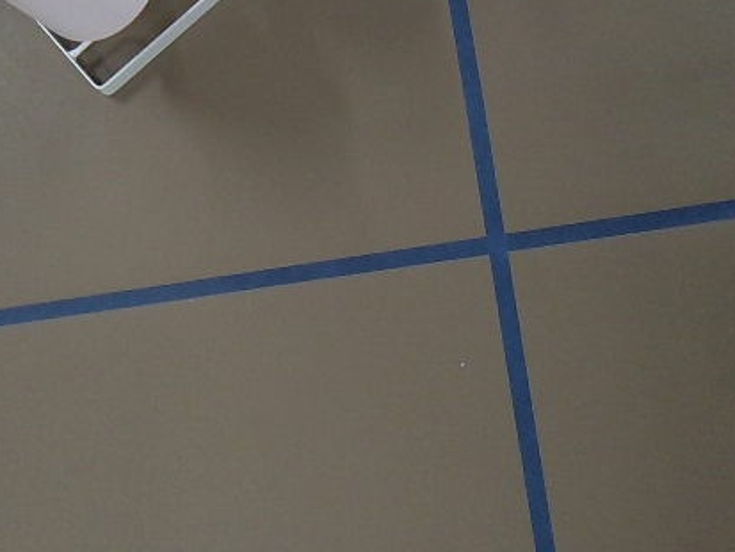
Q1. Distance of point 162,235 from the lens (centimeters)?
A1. I'd say 46.2 cm.

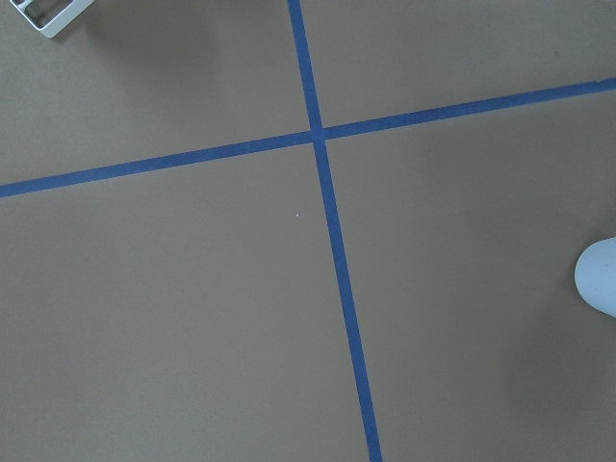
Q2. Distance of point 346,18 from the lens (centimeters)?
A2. I'd say 36.8 cm.

